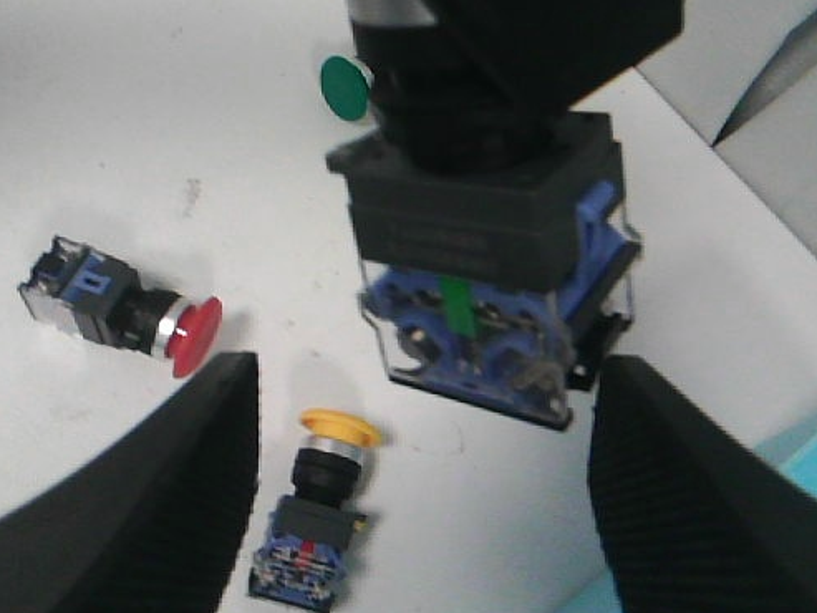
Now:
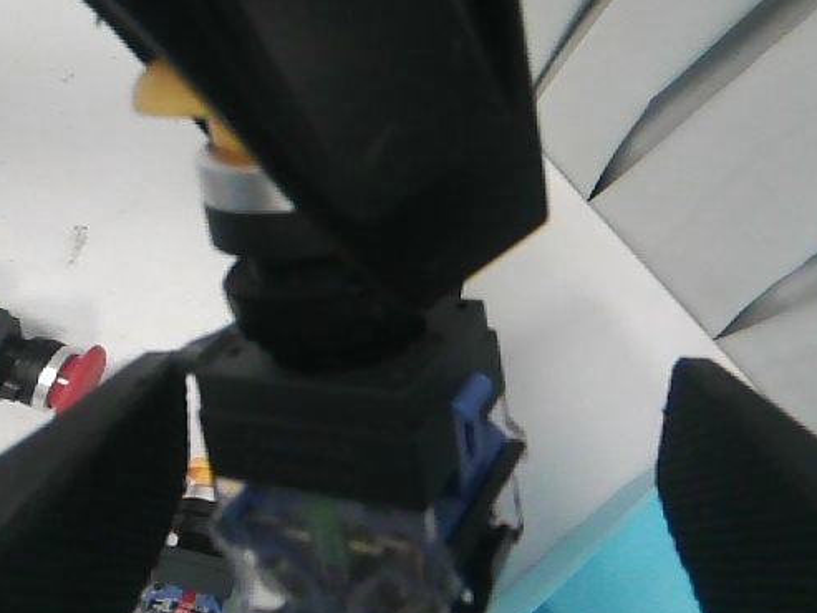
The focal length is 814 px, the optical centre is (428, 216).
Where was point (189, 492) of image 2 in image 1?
[306, 443]
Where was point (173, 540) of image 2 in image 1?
[291, 490]
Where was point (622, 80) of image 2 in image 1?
[754, 12]
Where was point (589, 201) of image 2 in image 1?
[713, 146]
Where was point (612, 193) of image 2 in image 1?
[740, 137]
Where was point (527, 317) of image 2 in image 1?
[646, 271]
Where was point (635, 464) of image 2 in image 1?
[766, 427]
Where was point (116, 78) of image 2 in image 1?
[223, 31]
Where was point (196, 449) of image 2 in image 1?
[310, 401]
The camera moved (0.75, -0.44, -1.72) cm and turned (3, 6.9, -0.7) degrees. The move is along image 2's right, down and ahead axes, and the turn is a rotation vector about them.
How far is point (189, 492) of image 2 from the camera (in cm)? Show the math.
Same point in image 1: (306, 443)
Lens distortion: small
Without the rotation = (306, 443) rotated by (-3, -6.9, 0.7) degrees = (197, 494)
Disparity in x = 197 - 189 = 8 px, too small to triangulate
Depth ~ 35.8 cm
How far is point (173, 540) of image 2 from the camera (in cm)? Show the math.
Same point in image 1: (291, 490)
Lens distortion: small
Without the rotation = (291, 490) rotated by (-3, -6.9, 0.7) degrees = (180, 545)
Disparity in x = 180 - 173 = 7 px, too small to triangulate
Depth ~ 34.9 cm
